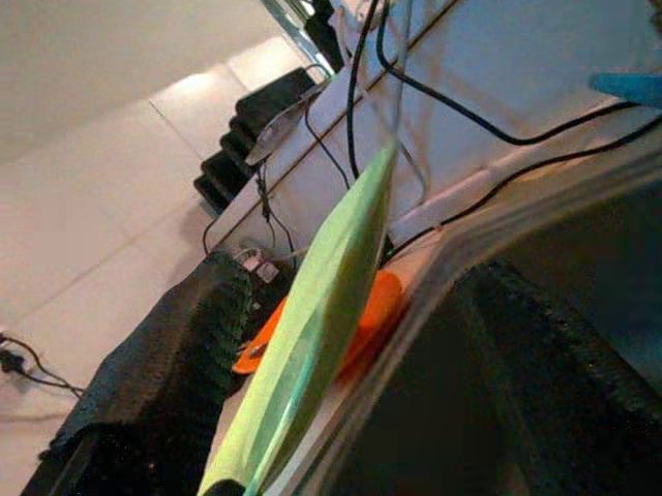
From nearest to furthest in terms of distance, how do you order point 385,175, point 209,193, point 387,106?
point 385,175
point 387,106
point 209,193

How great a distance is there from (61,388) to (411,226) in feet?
2.39

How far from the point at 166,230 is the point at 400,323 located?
728 millimetres

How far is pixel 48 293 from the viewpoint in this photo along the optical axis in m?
0.83

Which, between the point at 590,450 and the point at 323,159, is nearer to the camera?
the point at 590,450

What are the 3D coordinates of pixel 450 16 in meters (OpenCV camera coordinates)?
(0.115, -0.214, 0.383)

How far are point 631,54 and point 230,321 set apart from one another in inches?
15.75

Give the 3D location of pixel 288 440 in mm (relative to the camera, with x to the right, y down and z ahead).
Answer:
(-12, 59, 124)

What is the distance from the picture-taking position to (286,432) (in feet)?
0.40

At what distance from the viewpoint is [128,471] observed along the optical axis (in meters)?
0.06

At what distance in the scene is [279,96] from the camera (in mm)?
765

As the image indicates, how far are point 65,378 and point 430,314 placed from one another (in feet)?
2.48

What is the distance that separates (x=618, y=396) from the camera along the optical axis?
0.06 meters

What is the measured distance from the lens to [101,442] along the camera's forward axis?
0.06m

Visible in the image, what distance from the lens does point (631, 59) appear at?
33.2 centimetres

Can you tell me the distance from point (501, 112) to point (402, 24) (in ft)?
0.43

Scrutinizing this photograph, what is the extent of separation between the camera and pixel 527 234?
377 millimetres

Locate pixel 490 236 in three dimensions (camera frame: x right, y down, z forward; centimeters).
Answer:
(16.4, -0.8, 41.7)

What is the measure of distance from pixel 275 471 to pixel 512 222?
353mm

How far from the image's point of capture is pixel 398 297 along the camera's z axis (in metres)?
0.44

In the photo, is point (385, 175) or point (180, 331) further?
point (385, 175)

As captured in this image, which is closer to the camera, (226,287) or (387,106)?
(226,287)

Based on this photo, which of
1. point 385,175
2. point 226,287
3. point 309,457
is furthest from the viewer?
point 309,457
